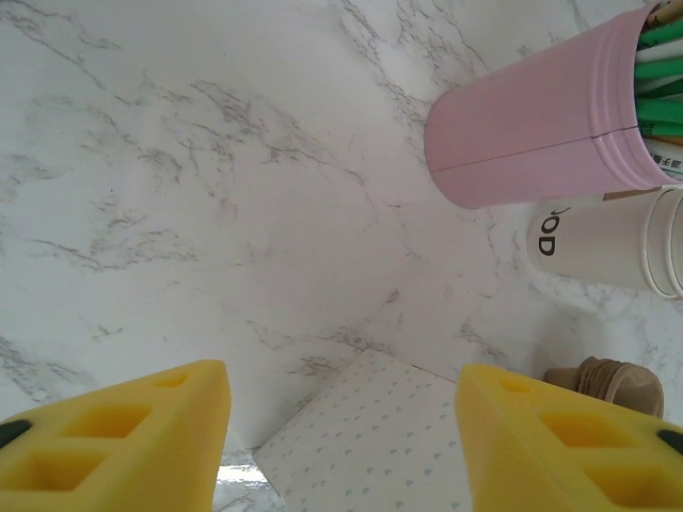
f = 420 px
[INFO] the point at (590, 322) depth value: 46.3 cm
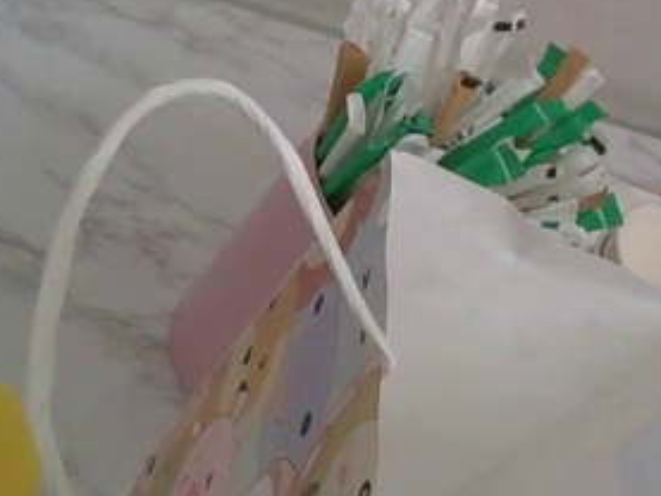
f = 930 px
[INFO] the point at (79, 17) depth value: 60.3 cm
